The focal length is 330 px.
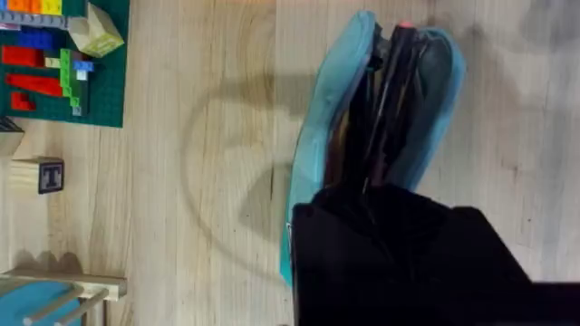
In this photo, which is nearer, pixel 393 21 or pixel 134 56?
pixel 393 21

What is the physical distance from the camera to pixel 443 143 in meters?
0.287

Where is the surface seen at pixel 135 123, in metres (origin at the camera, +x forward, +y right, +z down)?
(0.315, -0.145, -0.041)

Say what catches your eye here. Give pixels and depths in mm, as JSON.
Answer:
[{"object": "wooden stand", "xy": [93, 282], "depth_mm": 318}, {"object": "wooden letter block", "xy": [38, 175], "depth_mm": 299}]

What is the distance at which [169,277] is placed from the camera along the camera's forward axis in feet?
1.061

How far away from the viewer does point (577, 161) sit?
0.276m

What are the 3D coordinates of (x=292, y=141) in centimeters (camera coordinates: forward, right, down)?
(30.0, 0.4, -2.2)

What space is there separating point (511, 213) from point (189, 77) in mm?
310

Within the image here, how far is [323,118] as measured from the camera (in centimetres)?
20.3

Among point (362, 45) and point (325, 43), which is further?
point (325, 43)

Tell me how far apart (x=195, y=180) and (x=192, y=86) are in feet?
0.289

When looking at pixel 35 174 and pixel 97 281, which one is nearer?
pixel 35 174

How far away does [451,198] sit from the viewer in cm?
28.9

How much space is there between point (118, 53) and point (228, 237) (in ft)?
0.661

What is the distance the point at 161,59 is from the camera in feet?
1.008

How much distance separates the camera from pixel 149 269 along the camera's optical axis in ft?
1.067

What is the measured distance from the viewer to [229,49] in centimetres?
30.0

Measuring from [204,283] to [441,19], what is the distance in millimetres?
321
